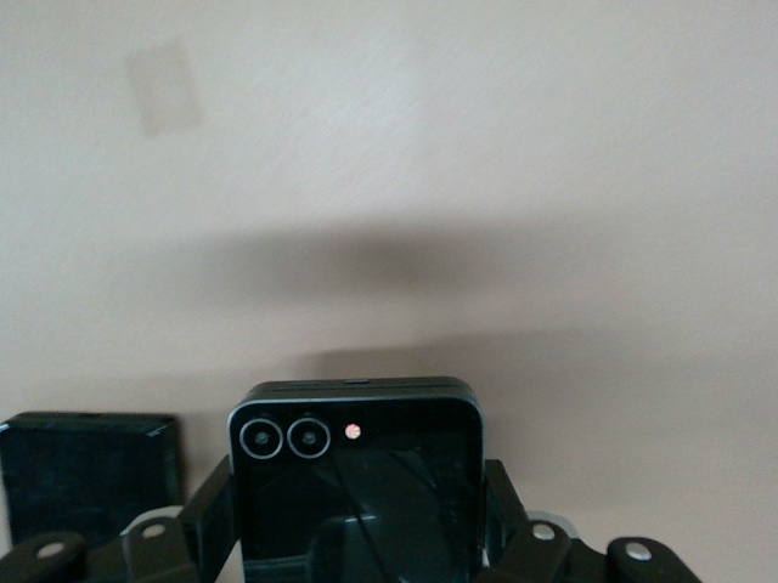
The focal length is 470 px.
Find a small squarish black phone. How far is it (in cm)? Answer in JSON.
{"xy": [358, 473], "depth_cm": 12.8}
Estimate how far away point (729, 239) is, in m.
0.18
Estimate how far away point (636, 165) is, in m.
0.18
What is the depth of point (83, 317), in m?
0.19
